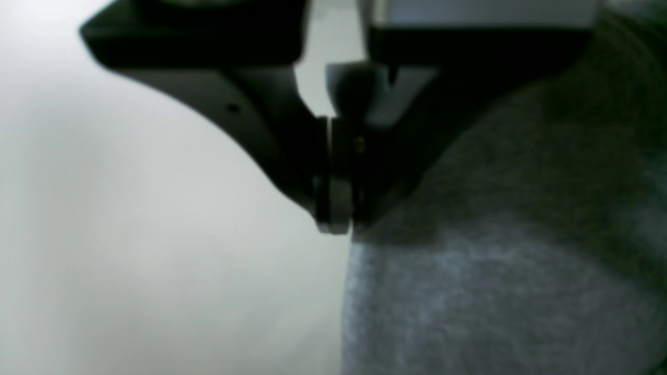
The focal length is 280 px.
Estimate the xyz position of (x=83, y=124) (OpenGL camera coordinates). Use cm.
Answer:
(-13.5, 3.4, -15.2)

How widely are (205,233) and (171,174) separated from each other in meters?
0.037

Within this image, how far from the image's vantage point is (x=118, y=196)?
0.511ft

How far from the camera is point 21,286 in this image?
16.3 cm

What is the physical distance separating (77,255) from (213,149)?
0.330ft

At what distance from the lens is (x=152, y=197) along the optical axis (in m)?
0.155

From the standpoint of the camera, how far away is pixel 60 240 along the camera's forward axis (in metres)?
0.160

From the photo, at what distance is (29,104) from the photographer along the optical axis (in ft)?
0.498

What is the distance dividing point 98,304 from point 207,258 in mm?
71

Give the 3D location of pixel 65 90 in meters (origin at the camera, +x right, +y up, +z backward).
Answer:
(-0.145, 0.052, -0.150)

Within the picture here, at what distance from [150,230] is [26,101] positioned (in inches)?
3.93

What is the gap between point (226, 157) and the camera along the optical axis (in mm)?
151

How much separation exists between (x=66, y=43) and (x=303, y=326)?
200 mm

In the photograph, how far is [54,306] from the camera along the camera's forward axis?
163 millimetres

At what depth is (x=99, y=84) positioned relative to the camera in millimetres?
150

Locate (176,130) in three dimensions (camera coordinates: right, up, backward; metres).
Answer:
(-0.084, 0.030, -0.151)

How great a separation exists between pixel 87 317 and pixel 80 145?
0.099 metres

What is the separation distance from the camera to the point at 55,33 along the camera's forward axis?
0.147 meters
